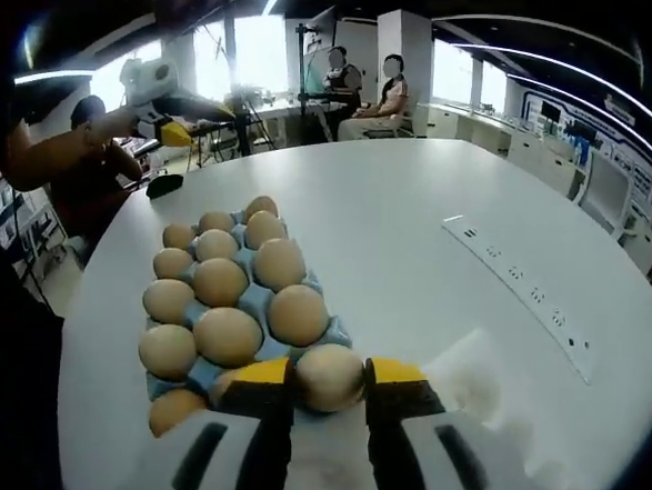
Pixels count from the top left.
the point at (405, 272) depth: 22.6 centimeters.
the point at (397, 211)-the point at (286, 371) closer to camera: The point at (286, 371).
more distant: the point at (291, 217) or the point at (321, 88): The point at (321, 88).
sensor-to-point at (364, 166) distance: 46.7 centimeters.
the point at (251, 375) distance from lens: 8.3 centimeters.
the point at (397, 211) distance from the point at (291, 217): 14.8 centimeters.
